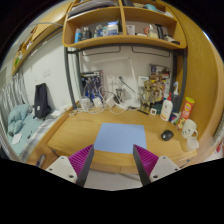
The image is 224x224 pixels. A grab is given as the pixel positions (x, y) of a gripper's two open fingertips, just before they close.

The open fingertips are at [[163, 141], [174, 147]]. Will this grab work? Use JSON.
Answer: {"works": false, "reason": "misses"}

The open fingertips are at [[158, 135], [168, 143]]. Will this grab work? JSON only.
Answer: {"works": false, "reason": "slips"}

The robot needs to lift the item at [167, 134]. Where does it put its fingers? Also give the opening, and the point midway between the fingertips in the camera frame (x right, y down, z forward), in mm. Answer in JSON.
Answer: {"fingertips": [[162, 132], [172, 140]], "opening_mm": 82, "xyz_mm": [313, 139, 414]}

